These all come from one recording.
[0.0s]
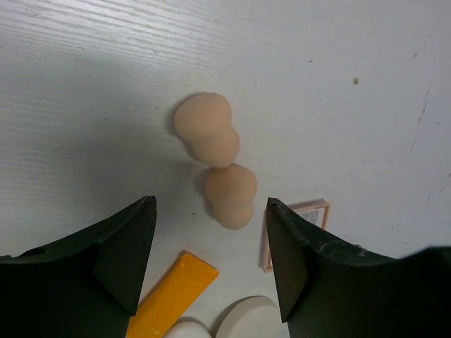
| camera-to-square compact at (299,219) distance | 0.107 m |
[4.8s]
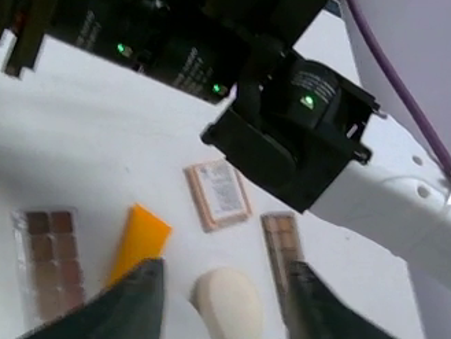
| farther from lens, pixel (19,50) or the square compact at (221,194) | The square compact at (221,194) |
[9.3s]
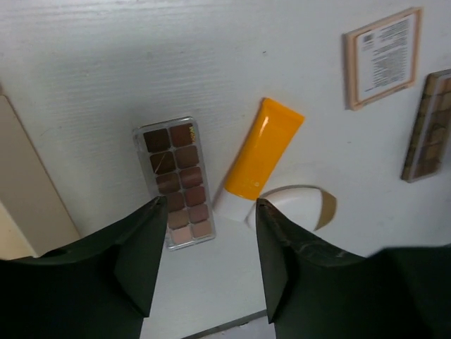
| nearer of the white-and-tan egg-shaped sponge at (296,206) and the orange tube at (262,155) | The orange tube |
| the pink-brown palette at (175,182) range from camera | 0.247 m |
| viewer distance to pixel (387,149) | 0.311 m |
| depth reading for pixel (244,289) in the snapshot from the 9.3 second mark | 0.358 m |
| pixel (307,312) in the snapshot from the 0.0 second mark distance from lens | 0.079 m |
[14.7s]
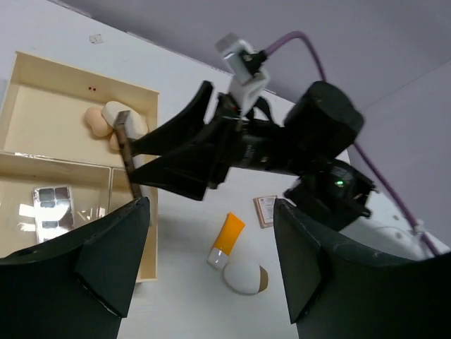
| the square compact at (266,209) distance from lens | 0.642 m |
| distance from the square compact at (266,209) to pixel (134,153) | 0.413 m |
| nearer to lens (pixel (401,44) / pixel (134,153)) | Pixel (134,153) |
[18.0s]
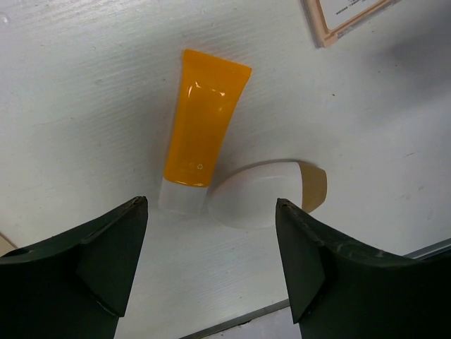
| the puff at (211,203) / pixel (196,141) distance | 0.062 m |
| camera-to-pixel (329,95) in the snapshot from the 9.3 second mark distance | 0.255 m |
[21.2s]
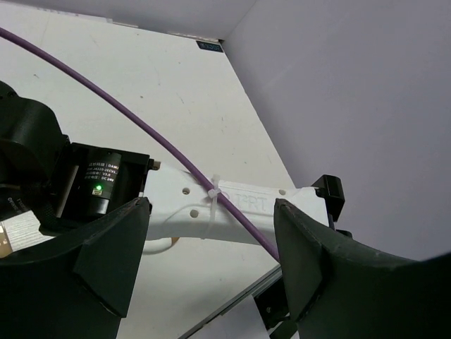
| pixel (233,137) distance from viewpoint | 0.767 m |
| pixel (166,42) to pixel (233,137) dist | 0.327 m |
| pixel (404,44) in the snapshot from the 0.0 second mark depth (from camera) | 0.252 m |
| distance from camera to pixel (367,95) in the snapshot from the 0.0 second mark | 0.258 m |
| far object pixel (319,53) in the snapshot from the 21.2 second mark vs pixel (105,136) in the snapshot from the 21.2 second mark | Pixel (319,53) in the snapshot from the 21.2 second mark |
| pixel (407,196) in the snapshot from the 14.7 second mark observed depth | 0.821 m |
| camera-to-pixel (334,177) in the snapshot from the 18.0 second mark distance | 0.254 m |
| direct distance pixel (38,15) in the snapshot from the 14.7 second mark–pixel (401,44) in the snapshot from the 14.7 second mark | 0.852 m |
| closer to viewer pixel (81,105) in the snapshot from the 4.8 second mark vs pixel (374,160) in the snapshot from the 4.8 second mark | Pixel (374,160) in the snapshot from the 4.8 second mark |
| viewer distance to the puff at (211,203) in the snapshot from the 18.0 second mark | 0.230 m |
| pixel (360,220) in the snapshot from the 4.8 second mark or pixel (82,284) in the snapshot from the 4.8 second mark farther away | Pixel (82,284) in the snapshot from the 4.8 second mark |
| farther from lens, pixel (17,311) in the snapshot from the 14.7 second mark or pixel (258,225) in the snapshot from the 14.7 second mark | Pixel (258,225) in the snapshot from the 14.7 second mark |
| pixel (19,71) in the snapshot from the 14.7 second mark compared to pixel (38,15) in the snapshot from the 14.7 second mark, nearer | Pixel (19,71) in the snapshot from the 14.7 second mark |
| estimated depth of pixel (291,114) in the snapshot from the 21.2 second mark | 0.863 m |
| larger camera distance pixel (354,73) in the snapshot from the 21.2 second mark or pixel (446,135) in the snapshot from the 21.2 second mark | Pixel (354,73) in the snapshot from the 21.2 second mark |
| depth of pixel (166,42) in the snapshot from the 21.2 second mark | 0.769 m |
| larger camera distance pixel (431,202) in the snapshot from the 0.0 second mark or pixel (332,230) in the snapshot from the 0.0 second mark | Pixel (431,202) in the snapshot from the 0.0 second mark |
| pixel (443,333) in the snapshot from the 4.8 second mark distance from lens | 0.838 m |
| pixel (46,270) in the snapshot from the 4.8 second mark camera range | 0.416 m |
